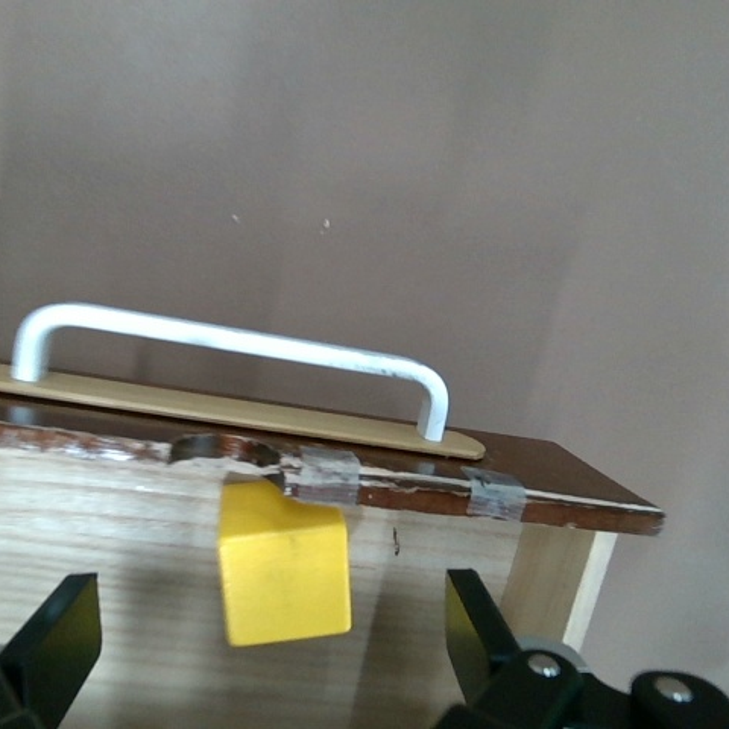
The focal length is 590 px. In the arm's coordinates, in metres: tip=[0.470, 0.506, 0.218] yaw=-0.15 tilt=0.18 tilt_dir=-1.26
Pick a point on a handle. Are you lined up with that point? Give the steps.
Handle: at (29, 360)
Where the gripper would land: (263, 367)
Error right in the picture ≈ -0.085 m
Error up in the picture ≈ 0.047 m
Picture right, in the arm's axes = (cos(yaw), sin(yaw)) = (cos(-0.15), sin(-0.15)) = (0.989, -0.149)
Picture up, in the arm's axes = (-sin(yaw), cos(yaw)) = (0.149, 0.989)
Move = error right · picture right + error up · picture up = -0.085 · (0.989, -0.149) + 0.047 · (0.149, 0.989) = (-0.077, 0.059) m
New position = tip + move = (0.470, 0.506) + (-0.077, 0.059) = (0.393, 0.565) m
Distance to move = √((-0.077)² + 0.059²) = 0.097 m
Lined up (within 0.02 m)? 0.097 ≥ 0.02, so no
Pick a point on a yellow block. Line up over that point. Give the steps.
Yellow block: at (283, 547)
Where the gripper would land: (263, 367)
Error right in the picture ≈ 0.005 m
Error up in the picture ≈ -0.024 m
Picture right, in the arm's axes = (cos(yaw), sin(yaw)) = (cos(-0.15), sin(-0.15)) = (0.989, -0.149)
Picture up, in the arm's axes = (-sin(yaw), cos(yaw)) = (0.149, 0.989)
Move = error right · picture right + error up · picture up = 0.005 · (0.989, -0.149) + (-0.024) · (0.149, 0.989) = (0.001, -0.024) m
New position = tip + move = (0.470, 0.506) + (0.001, -0.024) = (0.471, 0.482) m
Distance to move = √(0.001² + (-0.024)²) = 0.024 m
Lined up before the move (within 0.02 m)? 0.024 ≥ 0.02, so no
